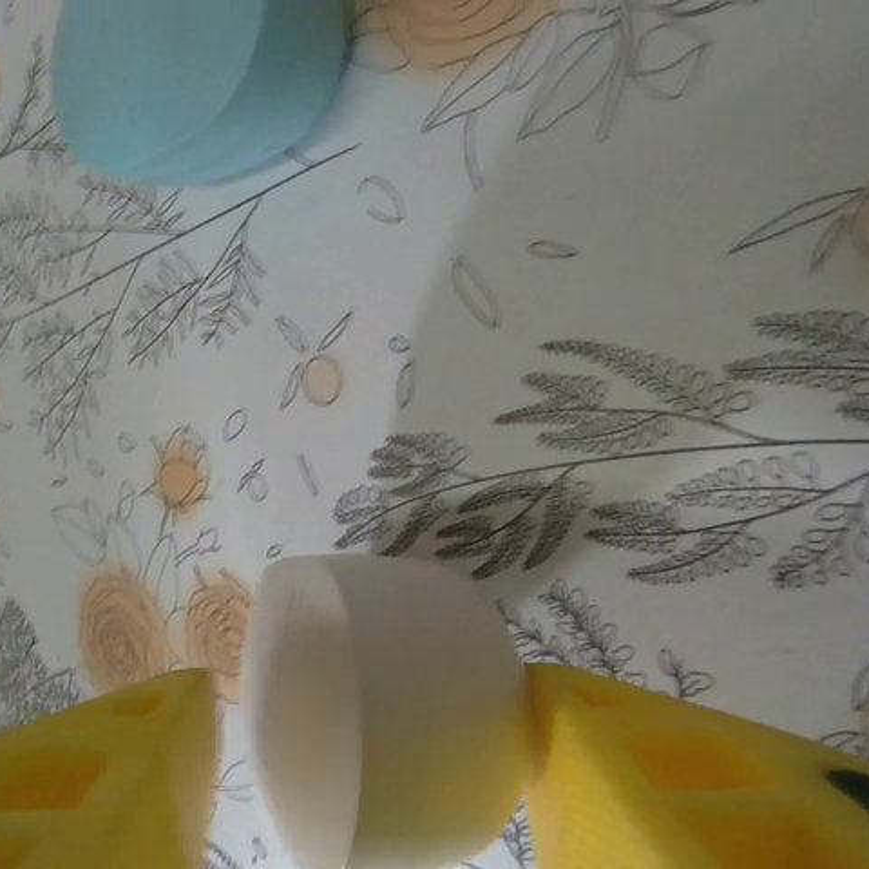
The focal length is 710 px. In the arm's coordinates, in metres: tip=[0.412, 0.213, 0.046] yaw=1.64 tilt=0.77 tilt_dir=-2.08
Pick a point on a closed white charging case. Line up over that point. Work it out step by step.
Closed white charging case: pixel (391, 679)
Spot straight below the gripper: (369, 703)
Error right in the image ~ 0.006 m
Error up in the image ~ 0.007 m
Image right, in the arm's axes = (cos(yaw), sin(yaw)) = (cos(1.64), sin(1.64)) = (-0.069, 0.998)
Image up, in the arm's axes = (-sin(yaw), cos(yaw)) = (-0.998, -0.069)
Move = error right * image right + error up * image up = 0.006 * (-0.069, 0.998) + 0.007 * (-0.998, -0.069) = (-0.007, 0.006) m
Goal = tip + move = (0.412, 0.213) + (-0.007, 0.006) = (0.405, 0.219) m
Length of the move = sqrt((-0.007)**2 + 0.006**2) = 0.009 m
Lined up before moving (within 0.02 m)? 0.009 < 0.02, so yes
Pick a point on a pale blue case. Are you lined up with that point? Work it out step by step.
Pale blue case: pixel (192, 82)
Spot straight below the gripper: (369, 703)
Error right in the image ~ -0.034 m
Error up in the image ~ 0.091 m
Image right, in the arm's axes = (cos(yaw), sin(yaw)) = (cos(1.64), sin(1.64)) = (-0.069, 0.998)
Image up, in the arm's axes = (-sin(yaw), cos(yaw)) = (-0.998, -0.069)
Move = error right * image right + error up * image up = -0.034 * (-0.069, 0.998) + 0.091 * (-0.998, -0.069) = (-0.088, -0.040) m
Goal = tip + move = (0.412, 0.213) + (-0.088, -0.040) = (0.324, 0.173) m
Length of the move = sqrt((-0.088)**2 + (-0.040)**2) = 0.097 m
Lined up (within 0.02 m)? 0.097 >= 0.02, so no
